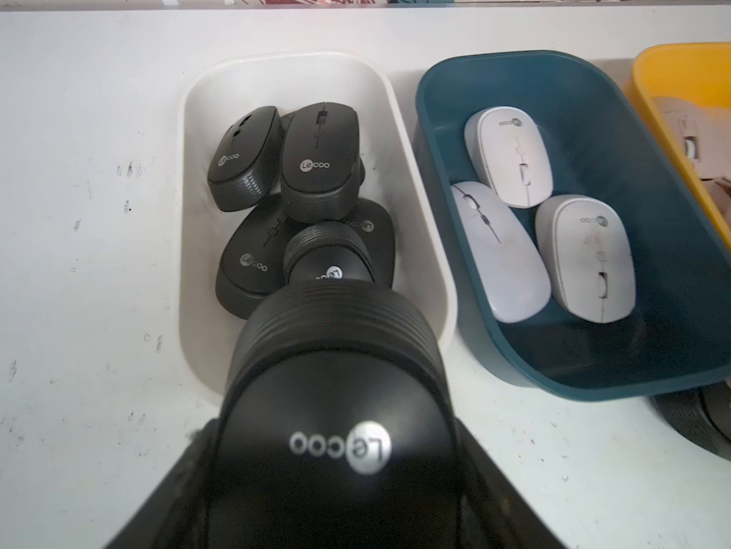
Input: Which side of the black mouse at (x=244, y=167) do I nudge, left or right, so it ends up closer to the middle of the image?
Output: left
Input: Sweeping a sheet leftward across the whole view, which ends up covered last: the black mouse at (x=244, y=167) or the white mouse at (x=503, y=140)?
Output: the black mouse
